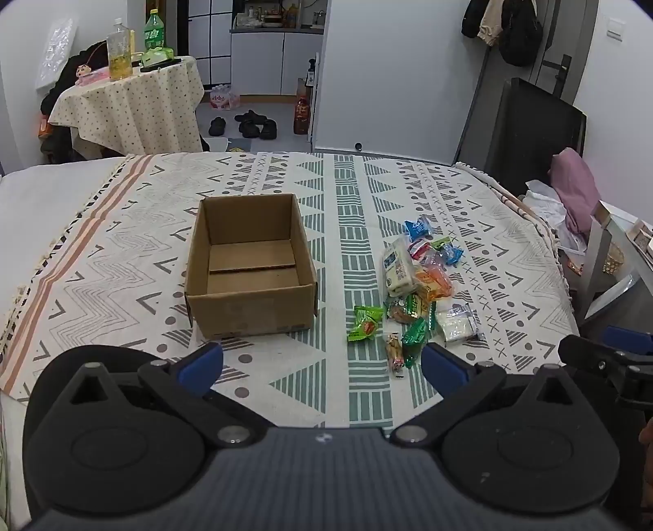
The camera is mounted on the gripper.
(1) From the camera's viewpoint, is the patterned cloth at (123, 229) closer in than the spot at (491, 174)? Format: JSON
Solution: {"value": true}
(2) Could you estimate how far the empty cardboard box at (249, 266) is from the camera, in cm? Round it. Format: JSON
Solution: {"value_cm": 47}
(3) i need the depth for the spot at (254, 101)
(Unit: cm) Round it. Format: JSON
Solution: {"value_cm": 246}
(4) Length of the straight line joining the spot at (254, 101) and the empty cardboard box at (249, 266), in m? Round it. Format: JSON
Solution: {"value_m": 2.59}
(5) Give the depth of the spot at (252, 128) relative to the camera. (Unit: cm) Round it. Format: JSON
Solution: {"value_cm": 187}
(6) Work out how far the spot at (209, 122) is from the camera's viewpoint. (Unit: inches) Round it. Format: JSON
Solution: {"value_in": 81}
